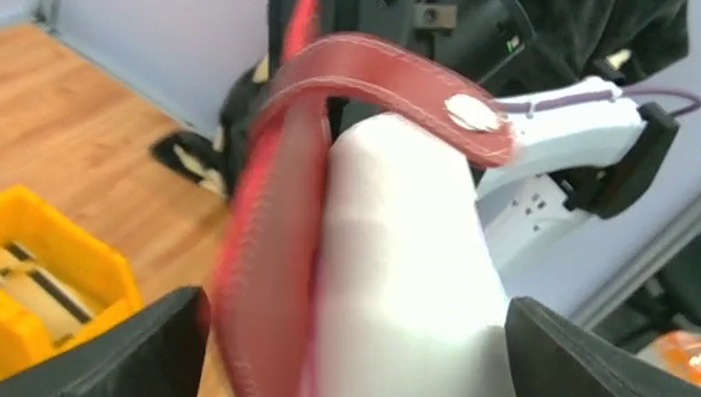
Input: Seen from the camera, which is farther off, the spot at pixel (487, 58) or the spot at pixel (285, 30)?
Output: spot at pixel (487, 58)
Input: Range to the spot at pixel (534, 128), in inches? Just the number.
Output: 17
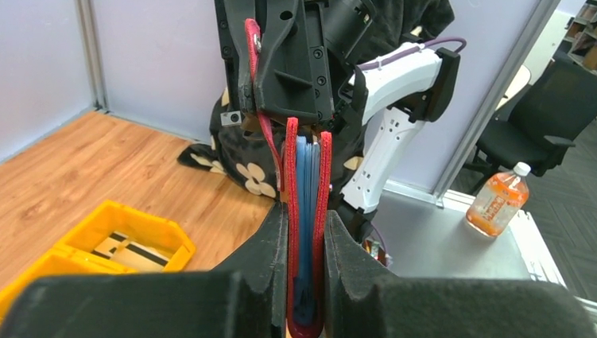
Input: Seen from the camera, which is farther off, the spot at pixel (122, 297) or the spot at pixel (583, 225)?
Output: spot at pixel (583, 225)
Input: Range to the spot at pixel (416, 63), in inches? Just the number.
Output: 18
